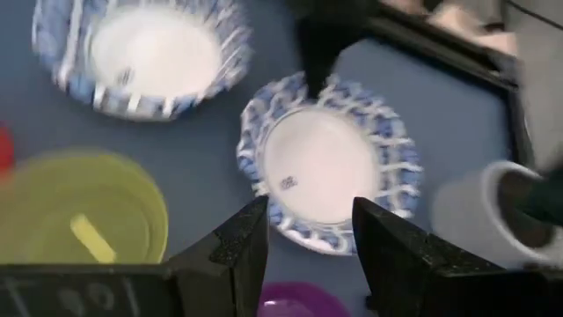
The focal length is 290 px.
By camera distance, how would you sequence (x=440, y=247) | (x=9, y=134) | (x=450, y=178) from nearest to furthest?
1. (x=440, y=247)
2. (x=9, y=134)
3. (x=450, y=178)

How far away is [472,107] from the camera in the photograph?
43.3 centimetres

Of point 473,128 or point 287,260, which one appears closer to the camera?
point 287,260

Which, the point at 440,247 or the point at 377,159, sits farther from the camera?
the point at 377,159

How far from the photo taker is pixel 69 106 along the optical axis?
263 millimetres

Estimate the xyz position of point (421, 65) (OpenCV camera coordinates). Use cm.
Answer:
(21.4, -14.6, 43.8)

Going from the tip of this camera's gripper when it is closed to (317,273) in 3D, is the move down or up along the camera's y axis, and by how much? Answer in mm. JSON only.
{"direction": "down", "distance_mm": 82}

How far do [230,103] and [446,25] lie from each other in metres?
0.420

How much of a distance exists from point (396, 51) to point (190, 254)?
457 mm

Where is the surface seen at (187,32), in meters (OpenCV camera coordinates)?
(-0.106, -0.143, 0.317)

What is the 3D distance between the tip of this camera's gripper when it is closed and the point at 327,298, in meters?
0.165

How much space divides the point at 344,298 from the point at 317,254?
0.044m

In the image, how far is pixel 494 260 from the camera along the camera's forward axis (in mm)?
281

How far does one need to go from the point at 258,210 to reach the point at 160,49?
0.274m

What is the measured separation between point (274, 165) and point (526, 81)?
0.501m

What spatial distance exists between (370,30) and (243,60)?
22.7 centimetres

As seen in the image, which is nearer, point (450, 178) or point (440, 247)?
point (440, 247)

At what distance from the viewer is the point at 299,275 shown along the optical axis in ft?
0.824

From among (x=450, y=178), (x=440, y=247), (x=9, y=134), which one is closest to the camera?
(x=440, y=247)

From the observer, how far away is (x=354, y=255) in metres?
0.274

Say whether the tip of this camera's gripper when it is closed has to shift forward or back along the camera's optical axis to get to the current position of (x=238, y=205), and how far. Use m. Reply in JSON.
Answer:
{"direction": "forward", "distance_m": 0.156}

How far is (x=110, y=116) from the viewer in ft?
0.891

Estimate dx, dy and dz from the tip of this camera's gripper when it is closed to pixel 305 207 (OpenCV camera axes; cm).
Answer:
(1.1, 2.6, 16.5)

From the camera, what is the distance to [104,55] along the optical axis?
0.277 m

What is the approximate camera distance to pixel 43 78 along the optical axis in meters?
0.267

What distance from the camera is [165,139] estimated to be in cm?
27.4

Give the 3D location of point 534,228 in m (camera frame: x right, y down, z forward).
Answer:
(0.231, 0.062, 0.260)
